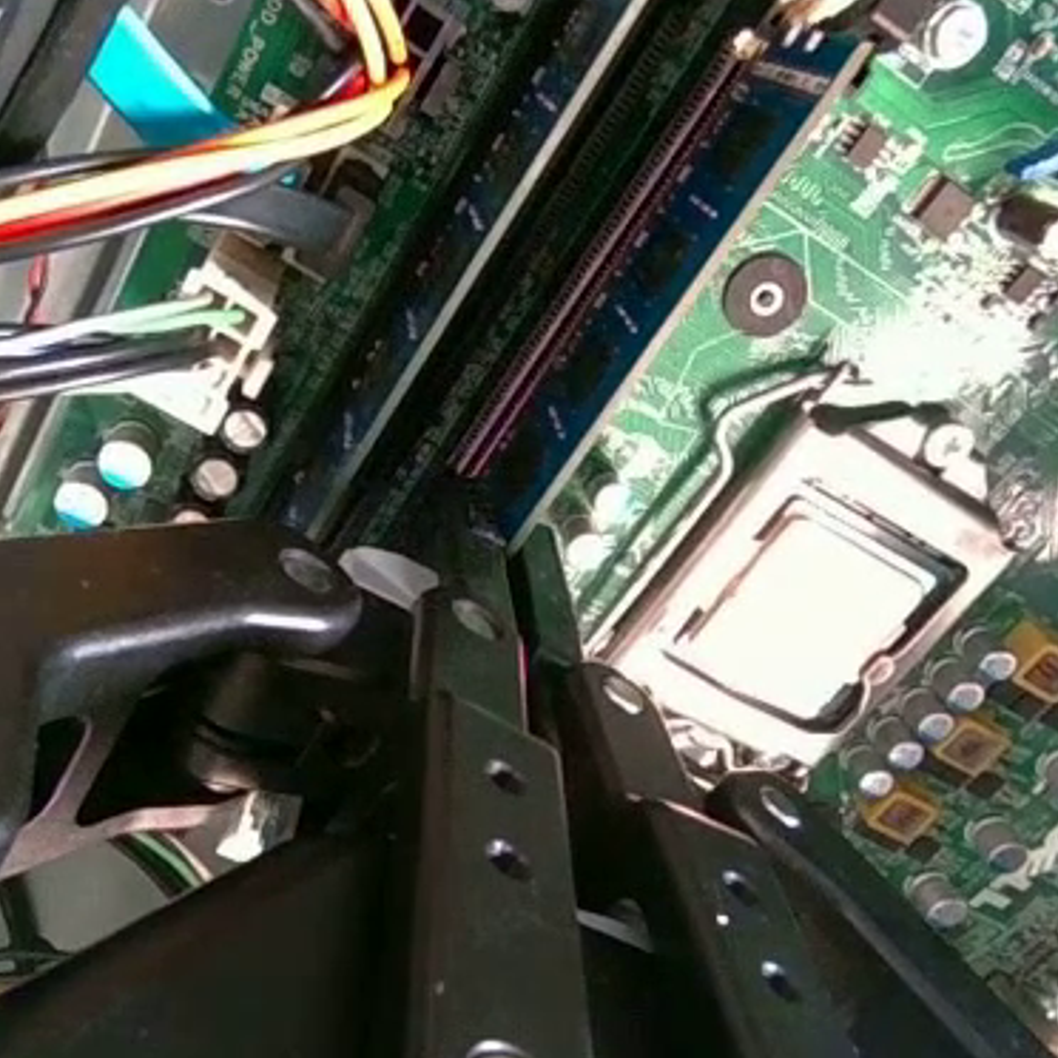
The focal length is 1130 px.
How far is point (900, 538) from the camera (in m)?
0.177
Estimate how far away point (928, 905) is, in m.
0.218
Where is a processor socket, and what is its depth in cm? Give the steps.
Pixel: (843, 556)
Opposite edges: (685, 718), (928, 467)
Apparent size = √((928 − 685)² + (718 − 467)²) = 349 px
True size ≈ 5.6 cm
Depth = focal length × true size / apparent size = 1130 × 5.6 / 349 = 18.1 cm
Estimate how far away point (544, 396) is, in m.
0.155
